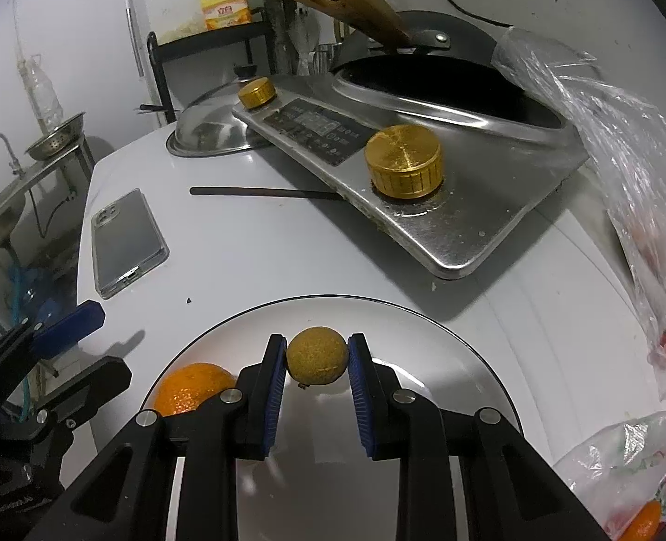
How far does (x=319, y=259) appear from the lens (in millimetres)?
206

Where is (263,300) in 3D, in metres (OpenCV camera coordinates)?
(-0.046, 0.020, 0.184)

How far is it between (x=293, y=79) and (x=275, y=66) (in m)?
0.62

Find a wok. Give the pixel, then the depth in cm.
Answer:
[436,71], 23.3 cm

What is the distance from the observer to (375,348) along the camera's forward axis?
13.9 centimetres

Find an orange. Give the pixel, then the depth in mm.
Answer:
(191, 388), 95 mm

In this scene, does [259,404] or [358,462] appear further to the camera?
[358,462]

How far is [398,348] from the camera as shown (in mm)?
135

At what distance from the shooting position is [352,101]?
216mm

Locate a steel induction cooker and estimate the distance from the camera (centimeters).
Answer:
(459, 224), 12.2 centimeters

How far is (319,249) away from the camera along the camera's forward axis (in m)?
0.21

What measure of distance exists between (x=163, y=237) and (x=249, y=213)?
0.283 ft

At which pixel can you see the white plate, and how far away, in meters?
[413,326], 0.133 meters

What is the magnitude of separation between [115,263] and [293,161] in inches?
8.66

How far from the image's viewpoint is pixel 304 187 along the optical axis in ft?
0.88

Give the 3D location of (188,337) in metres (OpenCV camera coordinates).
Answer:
(-0.093, 0.044, 0.165)

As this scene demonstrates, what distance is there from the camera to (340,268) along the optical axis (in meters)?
0.20

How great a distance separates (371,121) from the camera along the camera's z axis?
187 millimetres

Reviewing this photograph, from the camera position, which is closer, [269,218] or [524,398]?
[524,398]

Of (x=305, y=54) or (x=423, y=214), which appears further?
(x=305, y=54)

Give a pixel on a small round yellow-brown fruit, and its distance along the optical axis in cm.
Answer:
(317, 356), 10.7 cm

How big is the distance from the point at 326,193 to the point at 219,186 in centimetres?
12.2
